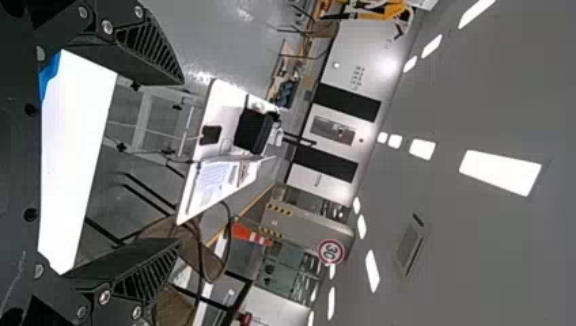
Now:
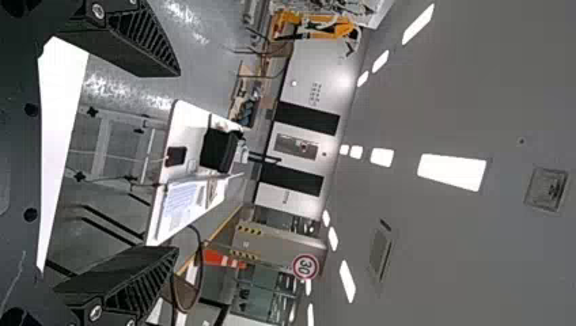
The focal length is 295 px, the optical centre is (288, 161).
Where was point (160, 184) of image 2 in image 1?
[194, 161]
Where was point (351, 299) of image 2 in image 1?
[374, 289]
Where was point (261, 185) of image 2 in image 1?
[294, 166]
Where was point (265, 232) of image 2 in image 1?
[294, 213]
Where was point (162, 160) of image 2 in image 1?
[196, 139]
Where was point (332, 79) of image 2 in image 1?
[376, 63]
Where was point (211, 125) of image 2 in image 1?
[247, 106]
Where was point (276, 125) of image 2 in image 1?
[314, 107]
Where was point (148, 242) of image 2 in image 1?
[179, 215]
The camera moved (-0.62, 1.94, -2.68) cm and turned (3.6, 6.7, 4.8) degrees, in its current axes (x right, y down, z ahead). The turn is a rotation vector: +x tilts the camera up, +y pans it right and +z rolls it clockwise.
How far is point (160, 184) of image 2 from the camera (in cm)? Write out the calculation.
In image 1: (194, 161)
Lens distortion: small
Without the rotation = (194, 161) rotated by (-3.6, -6.7, -4.8) degrees = (155, 190)
Parallax in y = 190 - 184 = 6 px, too small to triangulate
Depth ~ 109.2 cm
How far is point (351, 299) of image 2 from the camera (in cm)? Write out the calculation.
In image 1: (374, 289)
Lens distortion: small
Without the rotation = (374, 289) rotated by (-3.6, -6.7, -4.8) degrees = (351, 301)
Parallax in y = 301 - 299 = 2 px, too small to triangulate
Depth ~ 498.1 cm
